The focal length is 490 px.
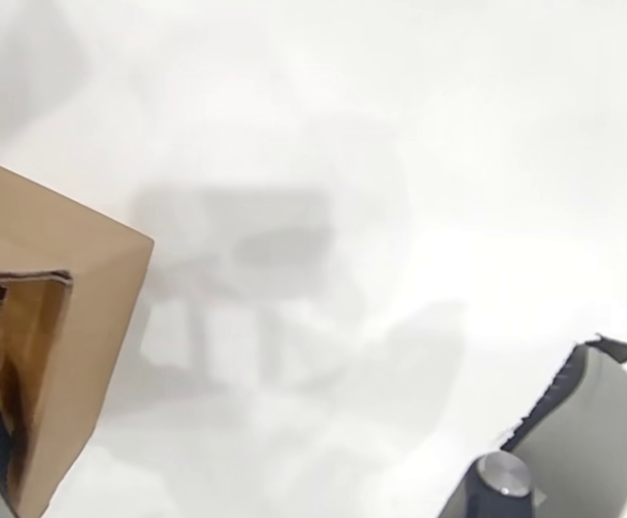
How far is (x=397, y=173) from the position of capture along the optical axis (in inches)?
6.81

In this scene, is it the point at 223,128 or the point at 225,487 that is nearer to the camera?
the point at 223,128

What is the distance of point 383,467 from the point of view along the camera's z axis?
0.190 meters

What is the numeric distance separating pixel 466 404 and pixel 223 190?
0.122m

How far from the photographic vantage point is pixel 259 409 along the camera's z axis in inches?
7.14

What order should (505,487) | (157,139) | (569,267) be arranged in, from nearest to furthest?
(505,487) < (157,139) < (569,267)

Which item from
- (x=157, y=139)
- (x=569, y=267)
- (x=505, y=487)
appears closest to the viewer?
(x=505, y=487)

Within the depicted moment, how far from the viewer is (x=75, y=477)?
0.178 metres

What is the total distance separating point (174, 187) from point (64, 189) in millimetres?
38

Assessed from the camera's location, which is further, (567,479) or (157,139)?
(157,139)

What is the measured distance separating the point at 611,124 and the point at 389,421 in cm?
12.9

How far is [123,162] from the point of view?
0.163 m

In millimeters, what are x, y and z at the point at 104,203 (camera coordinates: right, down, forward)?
(-72, -20, 164)

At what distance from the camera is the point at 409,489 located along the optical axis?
19.3 centimetres

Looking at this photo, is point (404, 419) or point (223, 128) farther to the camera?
point (404, 419)

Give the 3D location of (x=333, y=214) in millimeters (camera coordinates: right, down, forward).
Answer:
(6, -15, 173)

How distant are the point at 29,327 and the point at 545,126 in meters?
0.169

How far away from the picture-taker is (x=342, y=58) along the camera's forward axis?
166mm

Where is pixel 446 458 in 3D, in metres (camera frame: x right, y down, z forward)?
(0.053, 0.079, 0.192)

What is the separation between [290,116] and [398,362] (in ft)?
0.313

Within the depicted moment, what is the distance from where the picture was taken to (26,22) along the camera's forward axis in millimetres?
153

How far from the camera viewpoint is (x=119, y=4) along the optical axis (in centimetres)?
15.6

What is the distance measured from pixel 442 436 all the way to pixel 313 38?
15.1 centimetres
